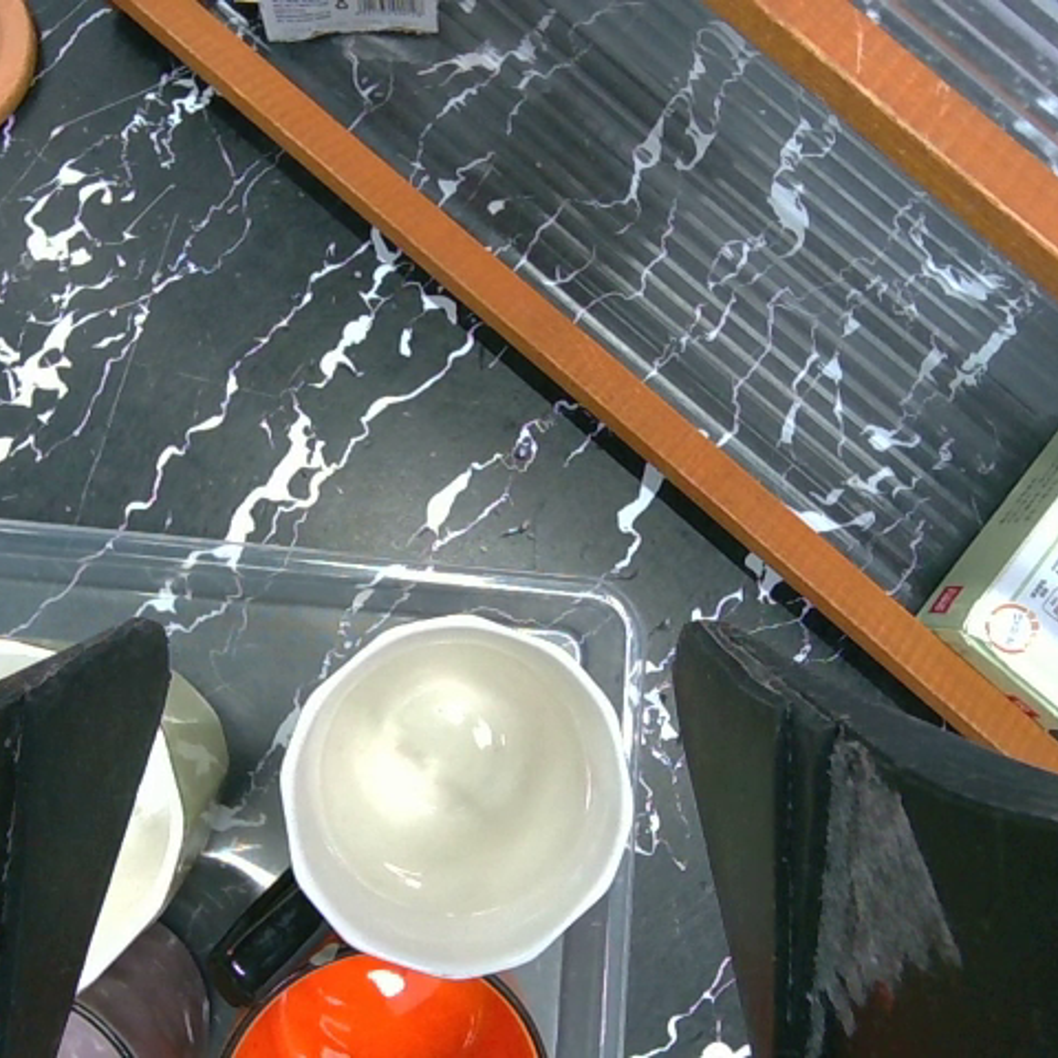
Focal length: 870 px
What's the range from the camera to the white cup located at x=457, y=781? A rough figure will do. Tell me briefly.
Approximately 23 centimetres.
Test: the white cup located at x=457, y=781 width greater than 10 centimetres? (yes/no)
No
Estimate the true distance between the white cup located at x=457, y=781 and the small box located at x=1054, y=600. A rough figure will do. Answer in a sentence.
It comes to 22 centimetres.
